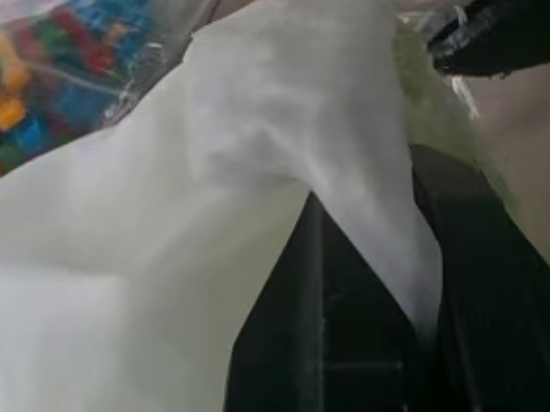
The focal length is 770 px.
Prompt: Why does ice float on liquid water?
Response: Ice floats because water expands as it freezes, which makes ice less dense than liquid water.

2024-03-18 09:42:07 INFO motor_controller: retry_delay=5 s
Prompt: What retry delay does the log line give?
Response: 5 s

Prompt: Give me the depth of the spot at <43, 385>. A rough figure will do.
Response: ~108 millimetres

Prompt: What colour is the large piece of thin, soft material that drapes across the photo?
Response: It is white.

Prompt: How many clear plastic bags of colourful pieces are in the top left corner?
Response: There is one clear bag of colourful pieces in the top left corner.

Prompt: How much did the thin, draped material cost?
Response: The photo can't tell us what it cost.

